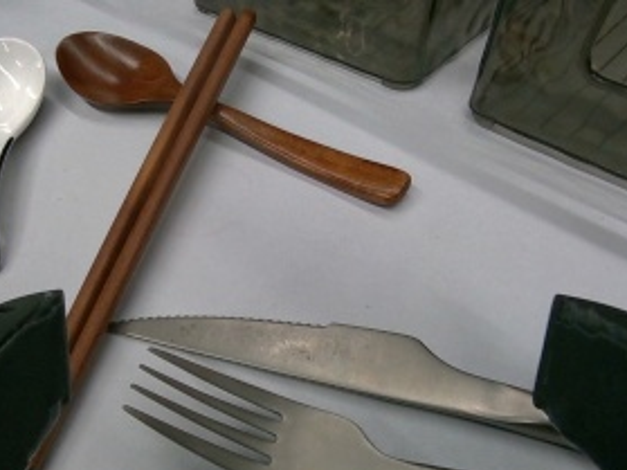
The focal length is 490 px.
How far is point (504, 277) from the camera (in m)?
0.151
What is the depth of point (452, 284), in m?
0.152
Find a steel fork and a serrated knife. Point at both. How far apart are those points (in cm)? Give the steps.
Steel fork: pixel (304, 448), depth ≈ 12.7 cm
Serrated knife: pixel (338, 356), depth ≈ 14.1 cm
Gap across the image ≈ 2.4 cm
Depth gap = 14.1 - 12.7 = 1.4 cm
Distance = √(gap across the image² + depth gap²) = √(2.4² + 1.4²) = 2.8 cm
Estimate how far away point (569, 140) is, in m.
0.172
